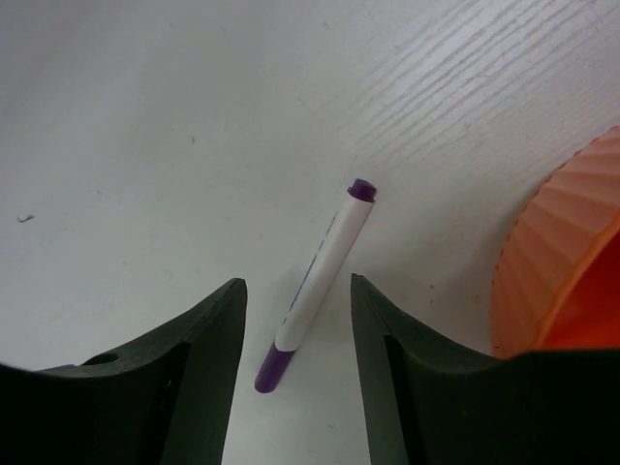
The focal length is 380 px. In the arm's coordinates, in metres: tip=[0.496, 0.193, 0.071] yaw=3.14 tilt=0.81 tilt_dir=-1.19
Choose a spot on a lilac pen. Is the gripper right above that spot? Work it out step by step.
Lilac pen: at (345, 227)
Going straight down, the gripper lands at: (330, 265)
Gap right in the picture ~ 0.007 m
Gap up in the picture ~ 0.019 m
Picture right, in the arm's axes = (cos(yaw), sin(yaw)) = (cos(3.14), sin(3.14)) = (-1.000, 0.002)
Picture up, in the arm's axes = (-sin(yaw), cos(yaw)) = (-0.002, -1.000)
Move = gap right * picture right + gap up * picture up = 0.007 * (-1.000, 0.002) + 0.019 * (-0.002, -1.000) = (-0.007, -0.019) m
Goal = tip + move = (0.496, 0.193) + (-0.007, -0.019) = (0.489, 0.174) m
Distance to move = sqrt((-0.007)**2 + (-0.019)**2) = 0.02025 m
Lined up (within 0.02 m)? 0.02025 >= 0.02, so no
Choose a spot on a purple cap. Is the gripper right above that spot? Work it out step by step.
Purple cap: at (276, 360)
Going straight down, the gripper lands at: (330, 265)
Gap right in the picture ~ -0.030 m
Gap up in the picture ~ -0.052 m
Picture right, in the arm's axes = (cos(yaw), sin(yaw)) = (cos(3.14), sin(3.14)) = (-1.000, 0.002)
Picture up, in the arm's axes = (-sin(yaw), cos(yaw)) = (-0.002, -1.000)
Move = gap right * picture right + gap up * picture up = -0.030 * (-1.000, 0.002) + (-0.052) * (-0.002, -1.000) = (0.030, 0.052) m
Goal = tip + move = (0.496, 0.193) + (0.030, 0.052) = (0.526, 0.245) m
Distance to move = sqrt(0.030**2 + 0.052**2) = 0.060 m
Lined up (within 0.02 m)? 0.060 >= 0.02, so no
